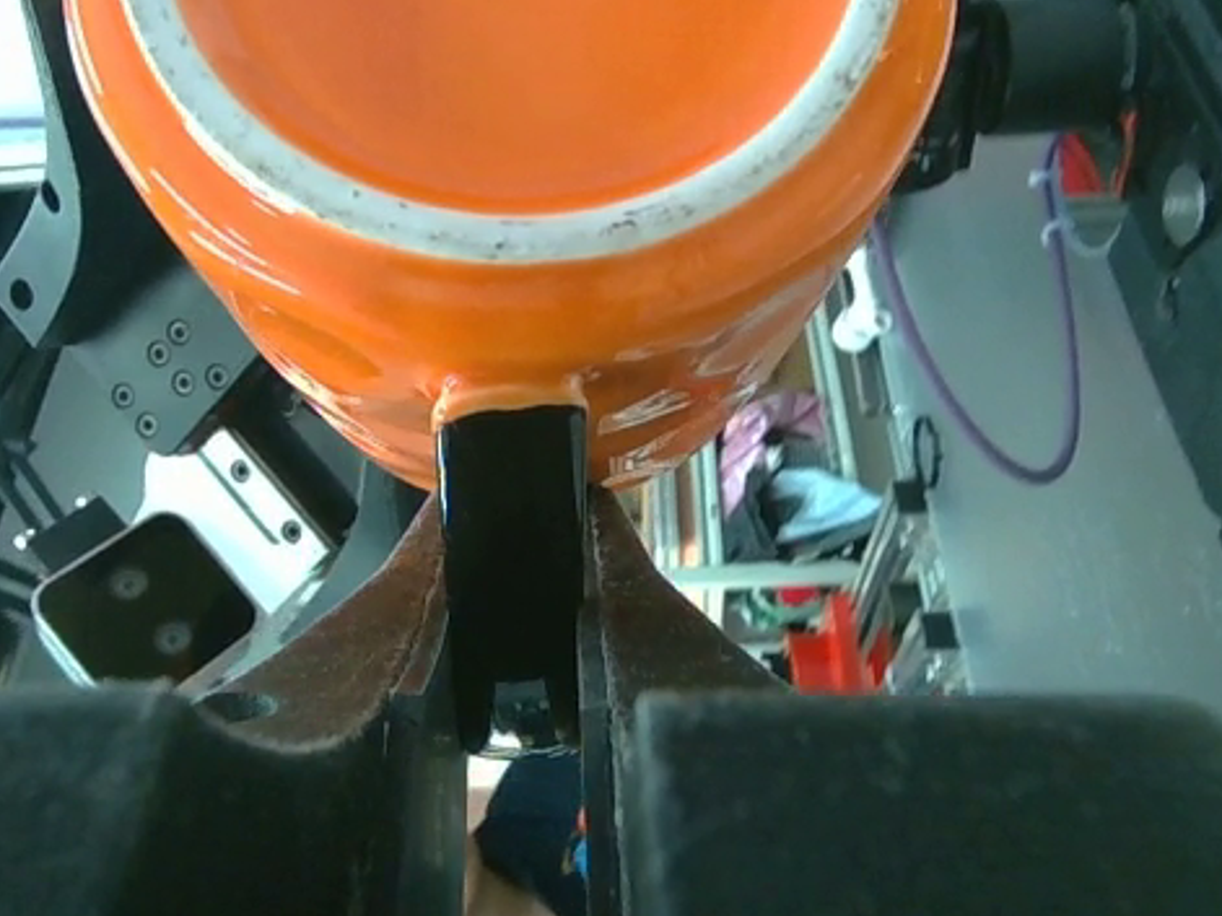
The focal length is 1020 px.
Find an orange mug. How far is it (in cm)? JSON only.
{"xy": [509, 63], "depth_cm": 8.5}
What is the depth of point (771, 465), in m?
2.24
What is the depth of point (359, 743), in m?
0.06
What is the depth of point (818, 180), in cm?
8.4
